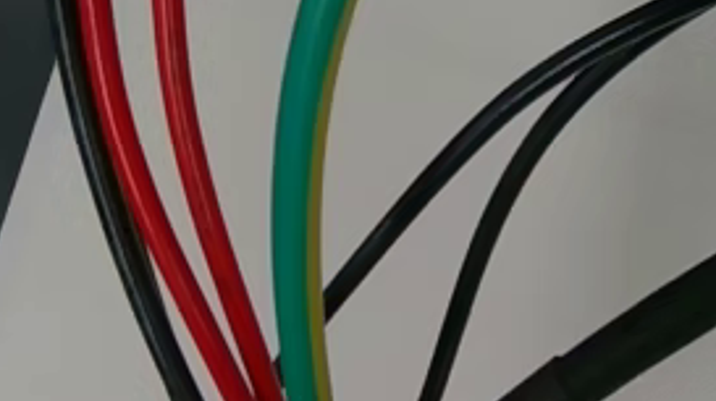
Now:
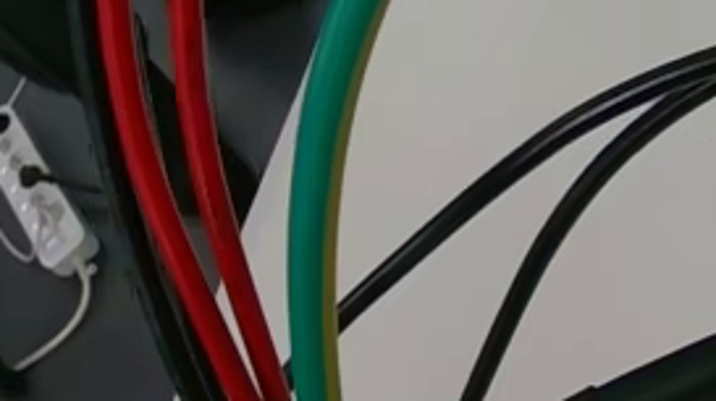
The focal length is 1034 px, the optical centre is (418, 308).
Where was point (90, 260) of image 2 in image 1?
out of view
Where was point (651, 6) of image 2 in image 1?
out of view
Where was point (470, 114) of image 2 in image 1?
out of view
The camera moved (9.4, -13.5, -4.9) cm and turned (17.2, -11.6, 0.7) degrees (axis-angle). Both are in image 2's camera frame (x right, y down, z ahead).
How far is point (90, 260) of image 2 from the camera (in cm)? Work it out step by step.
Same point in image 1: out of view, so can't triangulate
Depth by eye: about 137.8 cm
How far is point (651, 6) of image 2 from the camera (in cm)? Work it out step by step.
Same point in image 1: out of view, so can't triangulate
Depth by eye: about 37.9 cm
